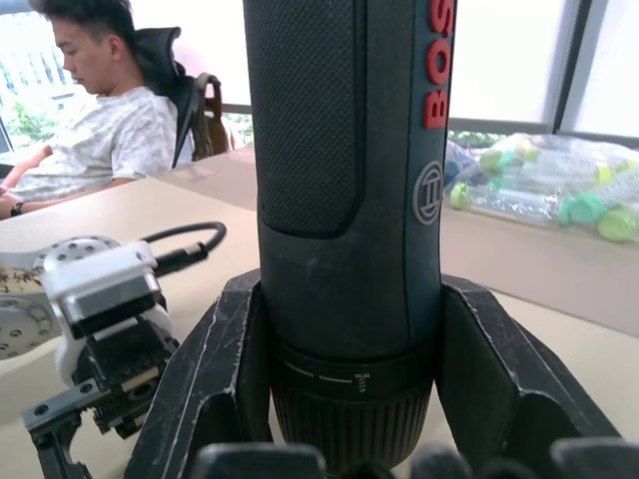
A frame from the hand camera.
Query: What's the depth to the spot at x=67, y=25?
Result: Approx. 97.1 cm
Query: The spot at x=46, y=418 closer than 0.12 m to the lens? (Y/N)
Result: N
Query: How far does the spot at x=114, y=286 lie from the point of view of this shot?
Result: Approx. 18.9 cm
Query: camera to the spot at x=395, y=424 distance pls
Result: Approx. 8.0 cm
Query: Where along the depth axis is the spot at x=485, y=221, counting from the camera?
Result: Approx. 49.7 cm
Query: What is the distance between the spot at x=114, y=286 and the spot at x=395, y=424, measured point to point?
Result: Approx. 15.9 cm
